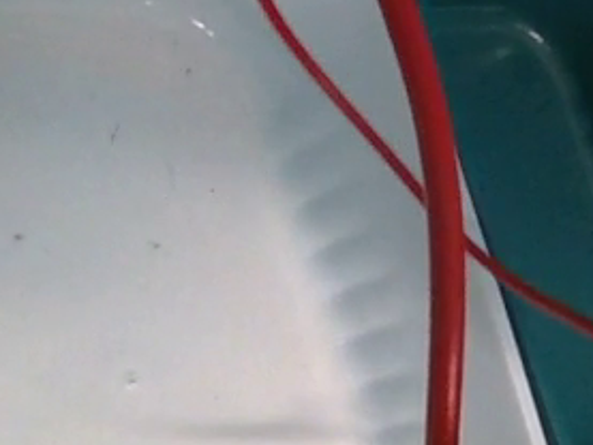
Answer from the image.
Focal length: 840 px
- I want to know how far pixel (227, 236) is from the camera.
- The camera is separated from pixel (227, 236) by 26.0 cm.
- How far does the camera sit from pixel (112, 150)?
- Pixel (112, 150) has a depth from the camera of 24.9 cm.
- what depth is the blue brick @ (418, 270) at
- This photo doesn't show any blue brick.
